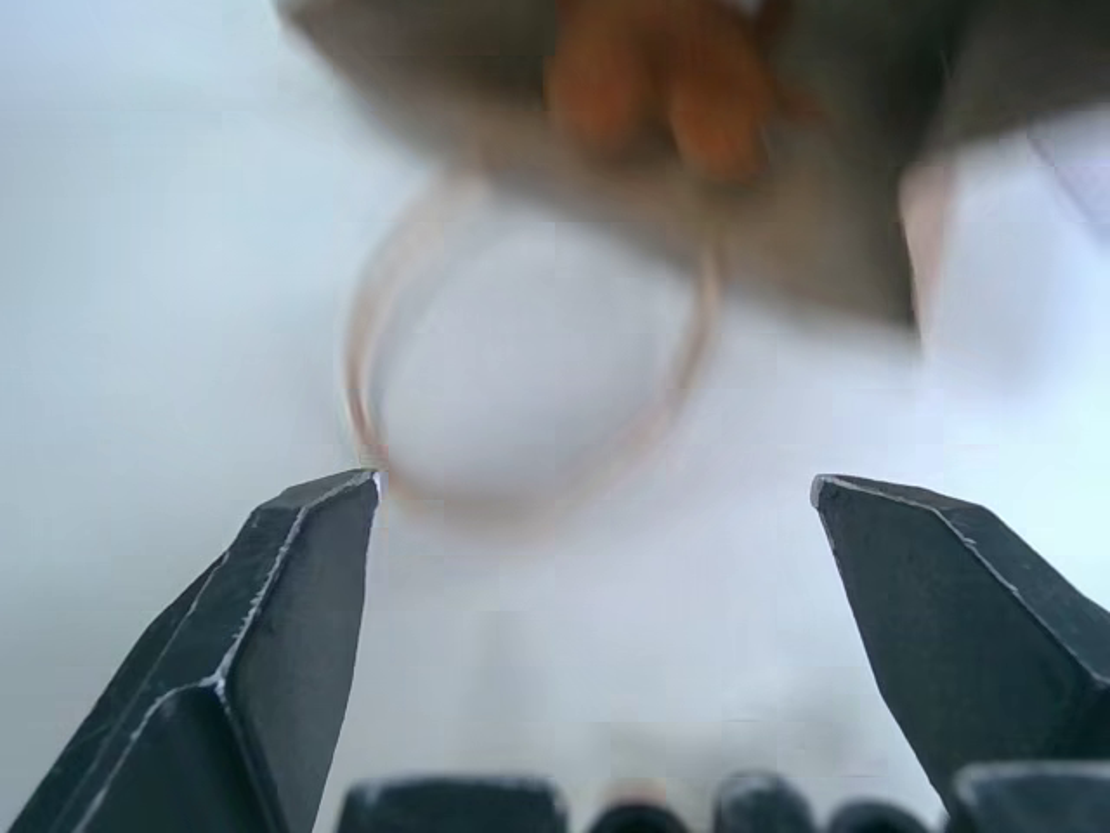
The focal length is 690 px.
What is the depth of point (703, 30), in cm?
19.5
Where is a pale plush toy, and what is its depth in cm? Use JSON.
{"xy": [680, 65], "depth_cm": 19.7}
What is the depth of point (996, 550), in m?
0.069
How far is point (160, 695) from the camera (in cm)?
5.6
